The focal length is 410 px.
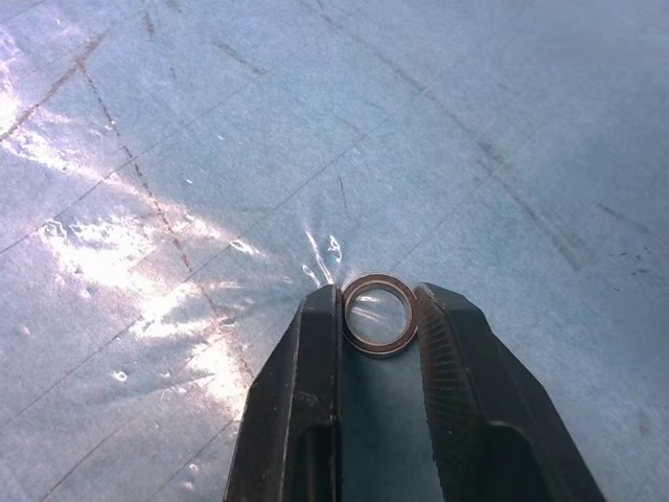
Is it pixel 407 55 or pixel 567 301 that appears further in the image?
pixel 407 55

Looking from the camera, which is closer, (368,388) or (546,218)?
(368,388)

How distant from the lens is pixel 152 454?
94mm

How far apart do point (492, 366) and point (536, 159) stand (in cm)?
8.9

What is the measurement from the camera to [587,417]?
0.339ft

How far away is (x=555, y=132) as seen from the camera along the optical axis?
0.136 metres

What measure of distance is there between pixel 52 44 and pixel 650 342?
0.204 metres

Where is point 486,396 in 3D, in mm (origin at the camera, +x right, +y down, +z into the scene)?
(24, 22, 61)

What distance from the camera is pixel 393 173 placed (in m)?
0.125

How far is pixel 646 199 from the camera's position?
13.0 centimetres

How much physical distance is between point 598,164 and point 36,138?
0.176 metres

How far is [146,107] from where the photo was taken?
127mm

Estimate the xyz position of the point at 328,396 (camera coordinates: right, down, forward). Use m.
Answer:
(0.000, 0.022, 0.063)

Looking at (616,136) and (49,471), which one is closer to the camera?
(49,471)

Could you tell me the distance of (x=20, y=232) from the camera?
11.1cm

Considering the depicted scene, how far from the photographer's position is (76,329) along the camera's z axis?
0.102 metres

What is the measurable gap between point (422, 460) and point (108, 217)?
0.339 ft

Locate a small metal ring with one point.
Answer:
(378, 312)
